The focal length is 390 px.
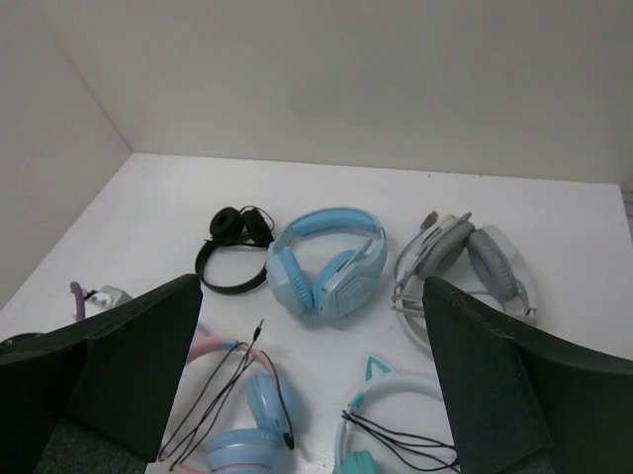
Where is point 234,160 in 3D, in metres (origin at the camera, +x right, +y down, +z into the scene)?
(-0.212, -0.174, 0.914)

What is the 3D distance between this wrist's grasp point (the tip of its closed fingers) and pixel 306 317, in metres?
0.494

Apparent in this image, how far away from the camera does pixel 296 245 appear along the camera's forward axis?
72.2 centimetres

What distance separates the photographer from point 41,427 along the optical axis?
67 mm

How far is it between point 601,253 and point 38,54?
1.089 meters

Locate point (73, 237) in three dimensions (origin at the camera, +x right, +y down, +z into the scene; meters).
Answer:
(-0.551, 0.007, 0.843)

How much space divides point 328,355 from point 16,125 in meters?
0.729

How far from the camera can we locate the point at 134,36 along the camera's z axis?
72.3cm

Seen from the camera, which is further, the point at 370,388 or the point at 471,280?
the point at 471,280

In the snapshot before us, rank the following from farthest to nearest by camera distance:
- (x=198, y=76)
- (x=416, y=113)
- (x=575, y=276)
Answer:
(x=198, y=76) > (x=416, y=113) > (x=575, y=276)

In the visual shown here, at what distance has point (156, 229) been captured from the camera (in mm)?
813

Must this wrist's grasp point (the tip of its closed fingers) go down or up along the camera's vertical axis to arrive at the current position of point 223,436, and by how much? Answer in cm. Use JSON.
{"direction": "down", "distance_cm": 22.3}

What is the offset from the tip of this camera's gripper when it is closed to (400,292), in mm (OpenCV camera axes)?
(117, 68, 429)

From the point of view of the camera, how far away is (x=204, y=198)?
0.850 m

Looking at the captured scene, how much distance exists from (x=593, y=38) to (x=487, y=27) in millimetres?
139

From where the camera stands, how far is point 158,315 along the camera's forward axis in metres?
0.112

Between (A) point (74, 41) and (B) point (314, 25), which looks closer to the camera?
(B) point (314, 25)

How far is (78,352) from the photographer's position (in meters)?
0.077

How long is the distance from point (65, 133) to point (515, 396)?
99.5cm

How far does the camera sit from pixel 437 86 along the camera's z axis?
635 millimetres

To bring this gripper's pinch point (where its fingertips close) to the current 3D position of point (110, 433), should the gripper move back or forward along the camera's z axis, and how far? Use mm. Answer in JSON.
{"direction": "back", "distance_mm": 61}

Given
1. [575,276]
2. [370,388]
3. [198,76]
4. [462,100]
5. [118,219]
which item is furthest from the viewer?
[118,219]

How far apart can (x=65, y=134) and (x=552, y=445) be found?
1.004 metres

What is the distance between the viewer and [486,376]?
9.1 centimetres

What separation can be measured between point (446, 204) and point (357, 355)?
12.95 inches

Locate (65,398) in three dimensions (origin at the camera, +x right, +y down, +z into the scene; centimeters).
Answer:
(-5.0, 3.1, 7.3)
